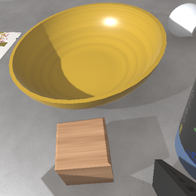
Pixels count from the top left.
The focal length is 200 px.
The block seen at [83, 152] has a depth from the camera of 4.3 in.
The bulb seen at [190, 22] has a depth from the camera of 7.2 in.
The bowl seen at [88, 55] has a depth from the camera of 7.9 in.
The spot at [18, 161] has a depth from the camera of 5.5 in.
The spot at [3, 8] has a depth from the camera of 12.5 in.
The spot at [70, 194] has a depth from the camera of 4.8 in.
